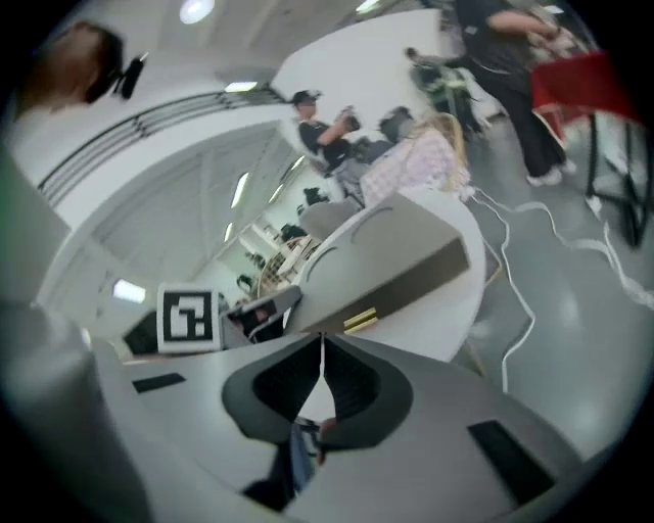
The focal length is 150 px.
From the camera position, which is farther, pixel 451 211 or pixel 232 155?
pixel 232 155

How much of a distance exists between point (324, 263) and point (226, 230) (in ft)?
18.00

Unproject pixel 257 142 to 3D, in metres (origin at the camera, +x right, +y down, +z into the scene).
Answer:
(-1.479, -2.493, 2.723)

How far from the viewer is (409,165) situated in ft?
2.81

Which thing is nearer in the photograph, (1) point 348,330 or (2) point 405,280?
(2) point 405,280

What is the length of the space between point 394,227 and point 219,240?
5.99 m

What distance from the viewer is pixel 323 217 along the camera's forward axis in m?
1.06

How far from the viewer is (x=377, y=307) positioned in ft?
0.49

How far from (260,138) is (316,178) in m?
4.01

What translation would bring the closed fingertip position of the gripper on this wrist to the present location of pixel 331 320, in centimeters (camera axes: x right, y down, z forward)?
(1.4, 1.7, 5.9)

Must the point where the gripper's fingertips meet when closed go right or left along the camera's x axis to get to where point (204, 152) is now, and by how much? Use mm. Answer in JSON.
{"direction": "left", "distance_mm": 1737}

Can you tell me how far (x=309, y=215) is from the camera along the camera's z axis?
1043 millimetres

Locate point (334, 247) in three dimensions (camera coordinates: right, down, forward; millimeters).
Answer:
(17, -19, 287)

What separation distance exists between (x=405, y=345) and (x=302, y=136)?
1510 mm

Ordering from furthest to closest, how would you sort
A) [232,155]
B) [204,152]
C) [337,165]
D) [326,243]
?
[232,155], [204,152], [337,165], [326,243]

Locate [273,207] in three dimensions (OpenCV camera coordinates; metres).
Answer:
(-1.931, -1.848, 5.421)

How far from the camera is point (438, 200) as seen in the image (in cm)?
21.4

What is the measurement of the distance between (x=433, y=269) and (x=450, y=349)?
68mm

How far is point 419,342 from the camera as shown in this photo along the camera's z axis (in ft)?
0.37

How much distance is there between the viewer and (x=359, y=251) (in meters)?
0.21

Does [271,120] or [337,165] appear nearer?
[337,165]

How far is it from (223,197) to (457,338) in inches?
176.40

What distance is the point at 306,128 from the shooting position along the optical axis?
3.440 ft

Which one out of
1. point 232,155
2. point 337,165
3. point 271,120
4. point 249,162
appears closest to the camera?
point 337,165

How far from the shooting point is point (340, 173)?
1.29 m

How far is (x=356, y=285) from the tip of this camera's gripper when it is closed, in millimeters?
72

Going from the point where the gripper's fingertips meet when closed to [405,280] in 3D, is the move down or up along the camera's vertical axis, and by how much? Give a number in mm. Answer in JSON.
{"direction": "up", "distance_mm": 33}
